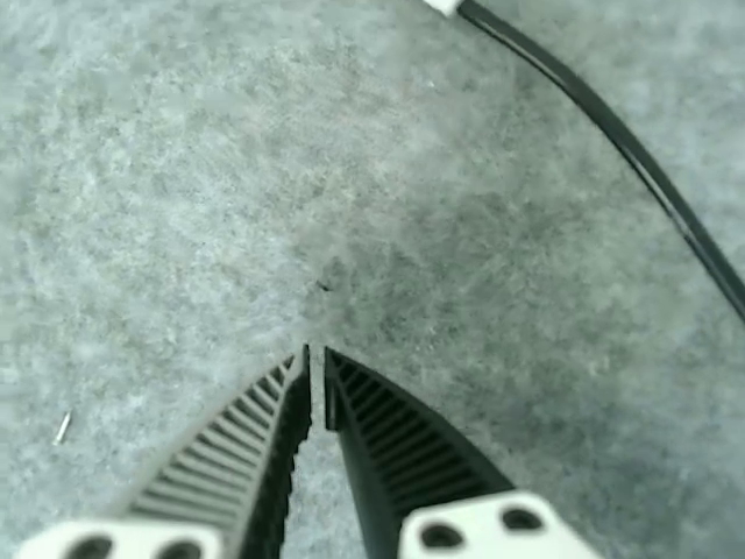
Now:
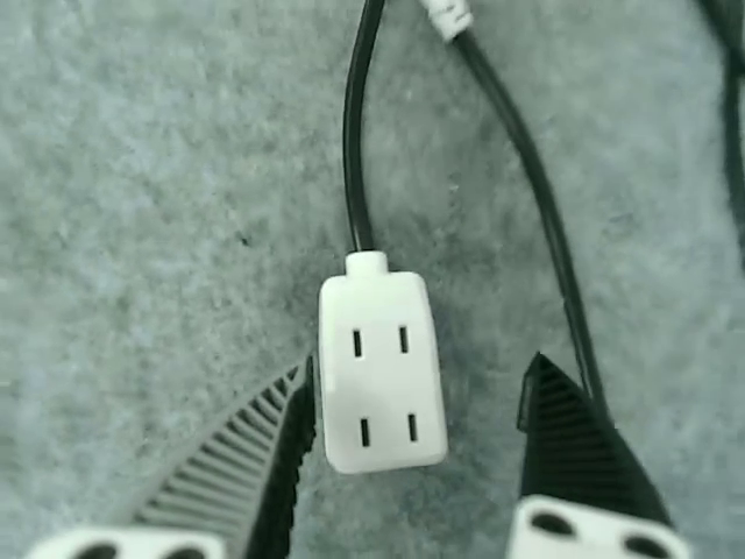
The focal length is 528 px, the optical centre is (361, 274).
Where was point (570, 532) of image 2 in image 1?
on the gripper
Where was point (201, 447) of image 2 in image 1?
on the gripper
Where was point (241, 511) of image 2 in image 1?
on the gripper
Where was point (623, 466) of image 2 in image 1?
on the gripper
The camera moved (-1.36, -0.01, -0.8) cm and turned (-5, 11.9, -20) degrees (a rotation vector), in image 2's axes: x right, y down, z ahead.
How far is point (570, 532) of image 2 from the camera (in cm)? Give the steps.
In image 1: it moves with the camera, so can't triangulate
Depth ≈ 6.8 cm
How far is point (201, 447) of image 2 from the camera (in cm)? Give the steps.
In image 1: it moves with the camera, so can't triangulate
Depth ≈ 9.1 cm
